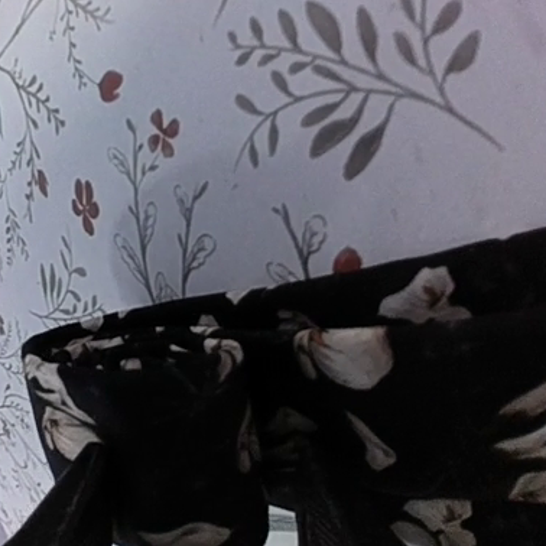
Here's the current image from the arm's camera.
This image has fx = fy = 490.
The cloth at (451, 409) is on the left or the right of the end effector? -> right
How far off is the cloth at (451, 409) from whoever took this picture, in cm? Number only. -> 6.5
